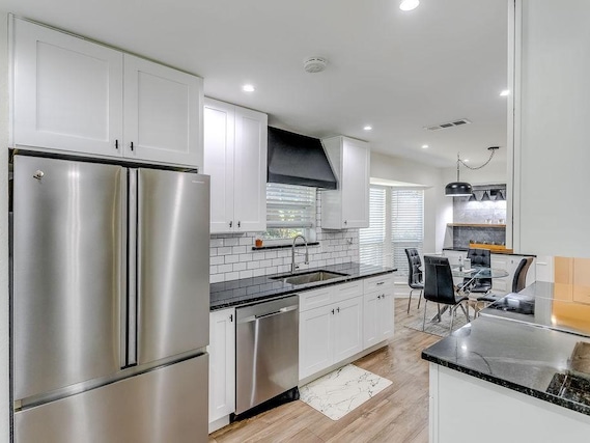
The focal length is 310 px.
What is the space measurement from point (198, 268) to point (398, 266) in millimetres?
4846

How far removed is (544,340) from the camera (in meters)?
1.55

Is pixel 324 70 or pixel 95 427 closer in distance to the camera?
pixel 95 427

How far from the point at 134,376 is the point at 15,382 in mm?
539

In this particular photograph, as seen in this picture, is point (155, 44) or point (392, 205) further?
point (392, 205)

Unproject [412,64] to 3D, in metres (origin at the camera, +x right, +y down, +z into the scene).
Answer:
(0.79, -1.05, 2.08)

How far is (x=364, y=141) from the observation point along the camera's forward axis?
4139 millimetres

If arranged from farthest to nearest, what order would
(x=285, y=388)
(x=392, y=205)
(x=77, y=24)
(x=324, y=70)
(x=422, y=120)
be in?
(x=392, y=205) > (x=422, y=120) > (x=285, y=388) > (x=324, y=70) > (x=77, y=24)

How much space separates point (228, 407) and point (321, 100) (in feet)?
8.48

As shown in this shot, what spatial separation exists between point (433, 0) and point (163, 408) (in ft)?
8.84

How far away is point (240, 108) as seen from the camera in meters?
2.81

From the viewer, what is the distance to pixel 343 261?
429 centimetres

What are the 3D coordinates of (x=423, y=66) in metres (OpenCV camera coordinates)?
(0.88, -1.05, 2.11)

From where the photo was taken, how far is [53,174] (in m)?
1.60

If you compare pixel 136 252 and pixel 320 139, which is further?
pixel 320 139

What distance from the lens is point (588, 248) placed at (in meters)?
0.89

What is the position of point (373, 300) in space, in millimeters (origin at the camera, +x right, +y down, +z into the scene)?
(907, 905, 3562)

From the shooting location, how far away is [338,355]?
10.3 feet

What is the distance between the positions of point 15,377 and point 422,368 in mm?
3302

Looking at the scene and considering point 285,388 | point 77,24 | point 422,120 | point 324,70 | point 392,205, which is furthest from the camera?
point 392,205

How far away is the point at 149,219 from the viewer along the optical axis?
188 centimetres

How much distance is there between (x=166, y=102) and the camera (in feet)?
6.93

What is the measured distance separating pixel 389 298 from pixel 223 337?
7.34ft
